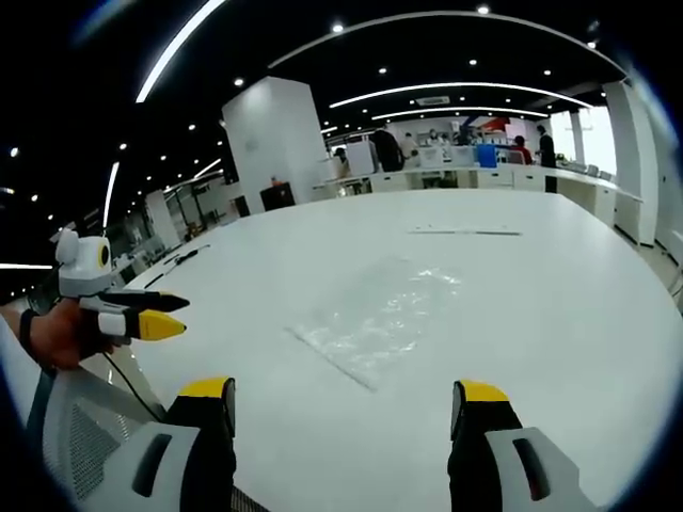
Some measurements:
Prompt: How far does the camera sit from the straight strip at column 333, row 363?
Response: 0.24m or so.

